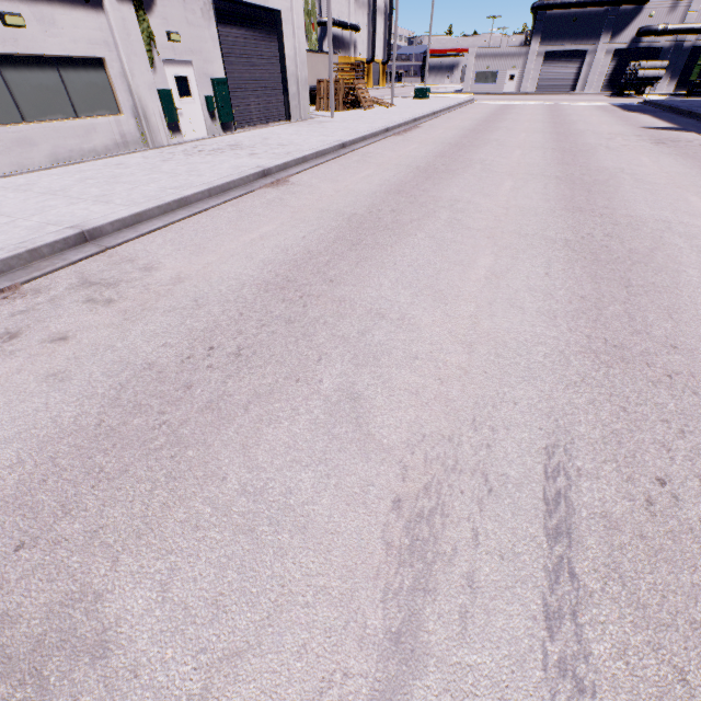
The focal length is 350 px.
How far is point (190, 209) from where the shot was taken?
22.9ft

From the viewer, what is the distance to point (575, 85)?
47.6 meters

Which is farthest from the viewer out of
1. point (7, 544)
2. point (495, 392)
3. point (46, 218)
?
point (46, 218)

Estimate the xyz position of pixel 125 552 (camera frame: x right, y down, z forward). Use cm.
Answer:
(-129, 115, 200)

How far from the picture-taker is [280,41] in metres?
17.8

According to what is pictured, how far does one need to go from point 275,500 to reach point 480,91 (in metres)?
66.1

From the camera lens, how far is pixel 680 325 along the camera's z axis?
3754 mm

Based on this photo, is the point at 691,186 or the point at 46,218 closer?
the point at 46,218

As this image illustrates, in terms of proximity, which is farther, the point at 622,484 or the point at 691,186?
the point at 691,186

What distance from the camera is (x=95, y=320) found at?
12.9 feet

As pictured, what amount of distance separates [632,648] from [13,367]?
16.2 feet

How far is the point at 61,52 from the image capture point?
385 inches

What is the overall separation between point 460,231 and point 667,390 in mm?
3996

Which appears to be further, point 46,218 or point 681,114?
point 681,114

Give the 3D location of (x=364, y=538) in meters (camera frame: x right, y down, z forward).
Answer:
(0.08, 1.10, 2.05)

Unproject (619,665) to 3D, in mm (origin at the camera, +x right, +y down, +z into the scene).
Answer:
(1229, 1439, 1602)

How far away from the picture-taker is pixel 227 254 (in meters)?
5.37

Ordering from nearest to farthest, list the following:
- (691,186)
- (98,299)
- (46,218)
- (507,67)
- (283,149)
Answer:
(98,299)
(46,218)
(691,186)
(283,149)
(507,67)

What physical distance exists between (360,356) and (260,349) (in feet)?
3.30

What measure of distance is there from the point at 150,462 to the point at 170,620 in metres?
1.04

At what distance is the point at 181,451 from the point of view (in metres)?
2.54

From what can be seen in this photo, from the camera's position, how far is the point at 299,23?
18.3 m

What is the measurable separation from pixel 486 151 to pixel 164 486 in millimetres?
14248
